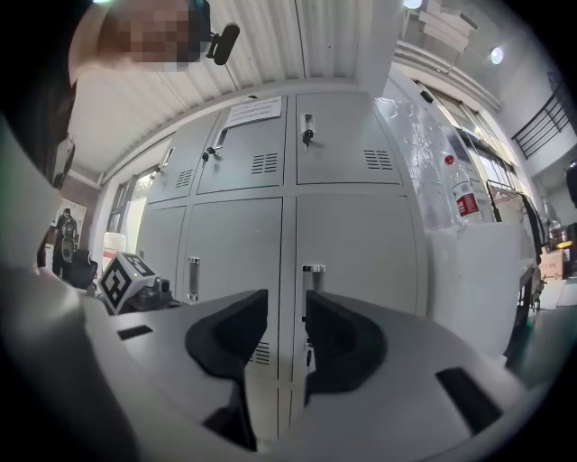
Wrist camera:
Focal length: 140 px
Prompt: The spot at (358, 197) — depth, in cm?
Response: Roughly 27.4 centimetres from the viewpoint.

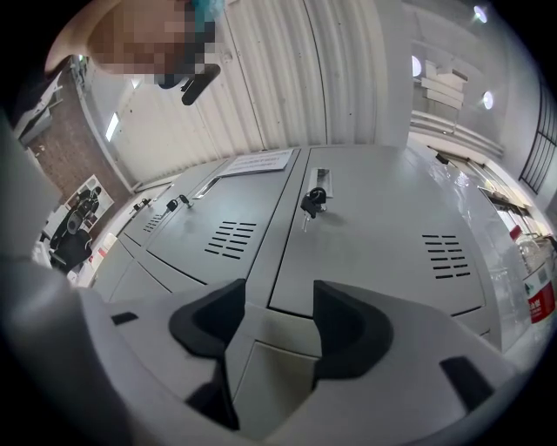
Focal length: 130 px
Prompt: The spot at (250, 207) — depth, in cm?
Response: Roughly 22.7 centimetres from the viewpoint.

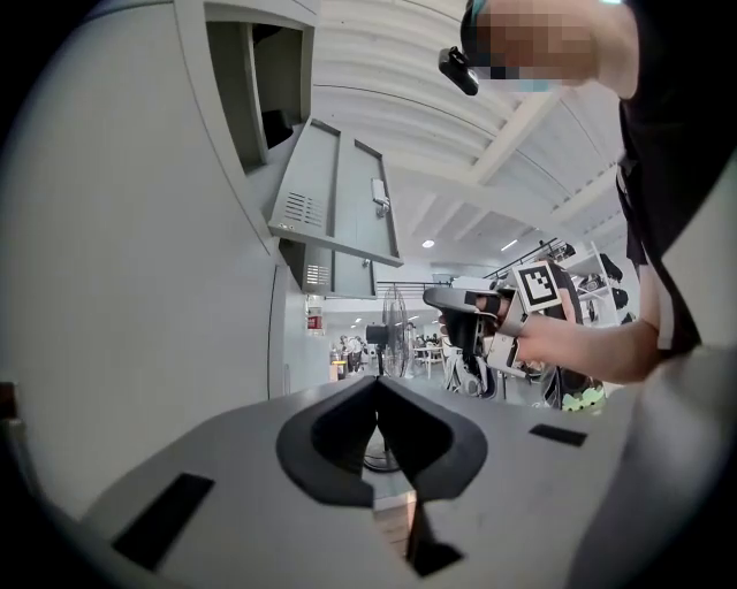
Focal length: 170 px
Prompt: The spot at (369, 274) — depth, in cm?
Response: Roughly 64.3 centimetres from the viewpoint.

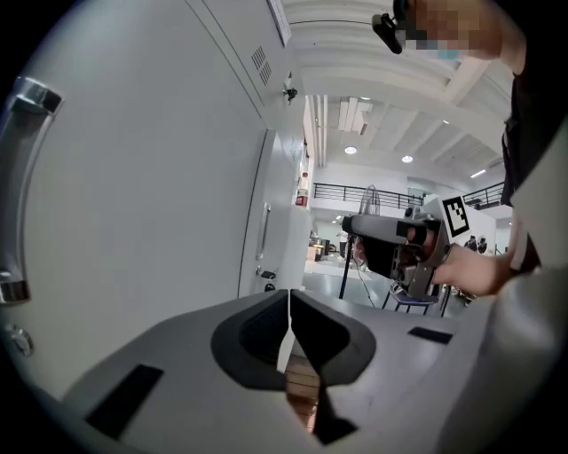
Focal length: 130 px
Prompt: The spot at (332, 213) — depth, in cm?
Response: Roughly 574.4 centimetres from the viewpoint.

